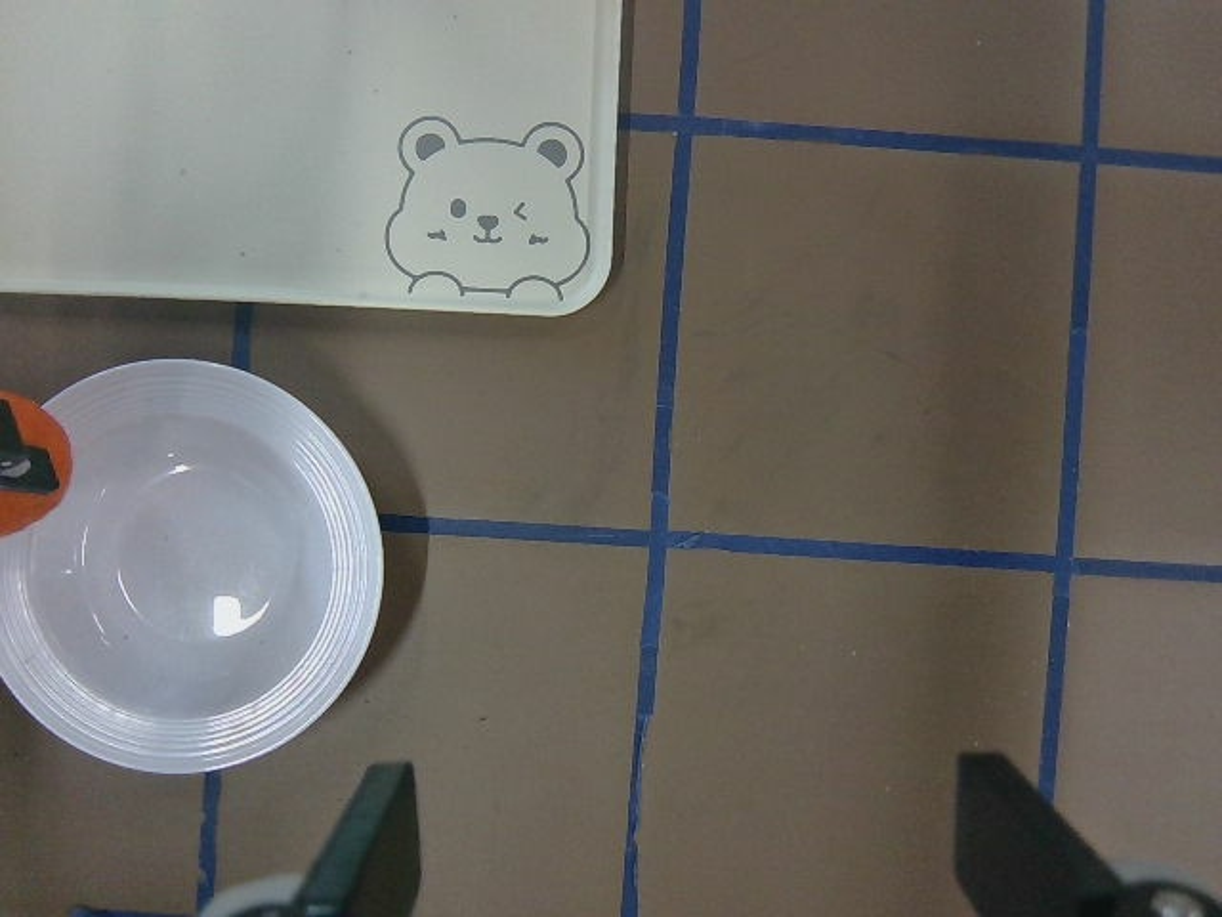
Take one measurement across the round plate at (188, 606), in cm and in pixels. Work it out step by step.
True size ≈ 22.4 cm
Edges: (190, 362), (190, 770)
Size in the image = 770 - 362 = 408 px
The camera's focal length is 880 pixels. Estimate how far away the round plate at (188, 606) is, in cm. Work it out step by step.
Depth = focal length × true size / size in the image = 880 × 22.4 / 408 = 48.3 cm
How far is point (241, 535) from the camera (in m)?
0.504
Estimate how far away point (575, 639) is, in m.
0.514
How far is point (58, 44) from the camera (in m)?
0.500
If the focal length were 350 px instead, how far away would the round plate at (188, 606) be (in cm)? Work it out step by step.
Depth = focal length × true size / size in the image = 350 × 22.4 / 408 = 19.2 cm
